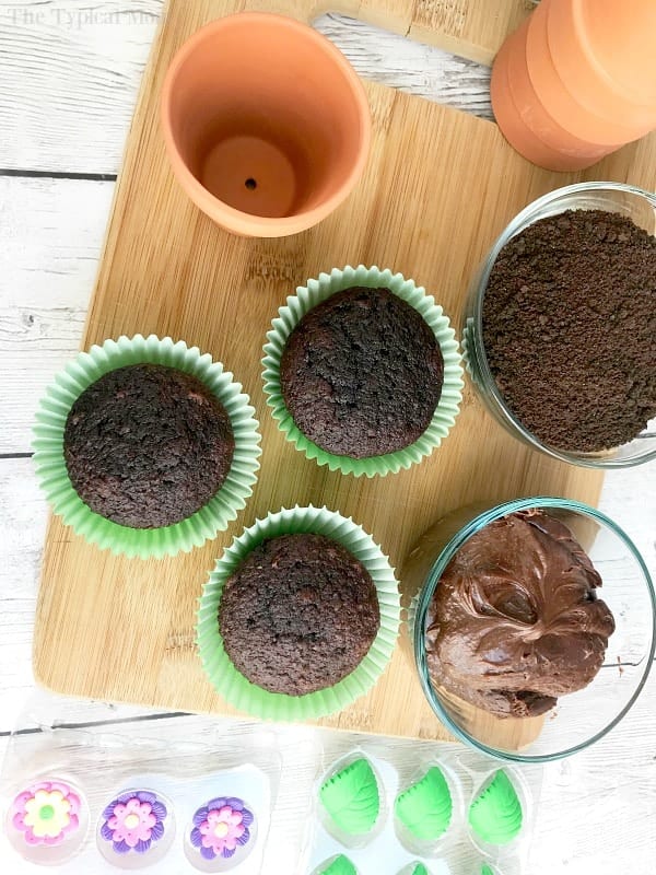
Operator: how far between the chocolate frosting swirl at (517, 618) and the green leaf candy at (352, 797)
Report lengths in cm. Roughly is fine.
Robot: approx. 10 cm
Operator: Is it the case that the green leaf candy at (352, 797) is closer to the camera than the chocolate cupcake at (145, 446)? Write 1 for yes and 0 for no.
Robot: 0
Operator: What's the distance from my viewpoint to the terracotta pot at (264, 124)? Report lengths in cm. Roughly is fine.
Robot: approx. 34 cm
